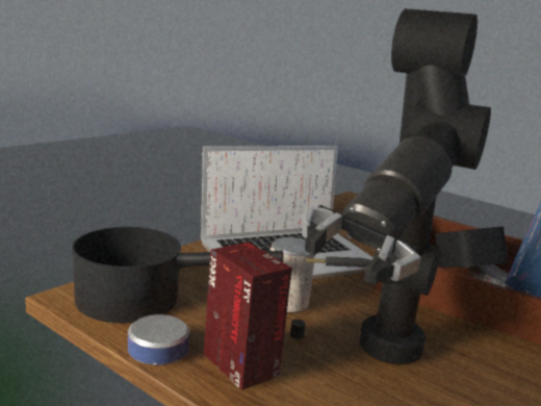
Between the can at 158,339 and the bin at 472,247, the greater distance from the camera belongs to the bin.
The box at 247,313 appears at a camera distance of 28 in.
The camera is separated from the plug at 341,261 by 20 in.
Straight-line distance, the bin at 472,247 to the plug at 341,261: 23 in.
